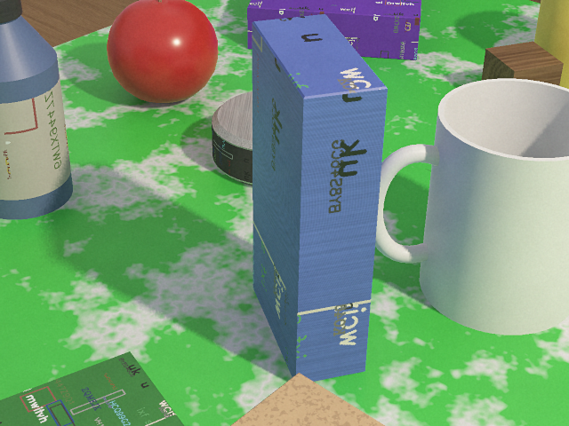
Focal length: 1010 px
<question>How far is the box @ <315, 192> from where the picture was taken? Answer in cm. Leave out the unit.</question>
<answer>45.5</answer>
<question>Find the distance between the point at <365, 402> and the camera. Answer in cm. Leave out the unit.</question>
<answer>51.0</answer>
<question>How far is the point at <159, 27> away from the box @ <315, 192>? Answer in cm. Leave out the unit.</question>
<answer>31.5</answer>
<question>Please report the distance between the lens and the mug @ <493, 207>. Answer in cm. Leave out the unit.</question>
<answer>51.3</answer>
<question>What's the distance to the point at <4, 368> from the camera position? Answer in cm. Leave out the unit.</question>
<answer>52.7</answer>
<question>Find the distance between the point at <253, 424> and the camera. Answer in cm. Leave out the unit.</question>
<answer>40.2</answer>
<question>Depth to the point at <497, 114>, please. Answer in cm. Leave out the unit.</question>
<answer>57.7</answer>
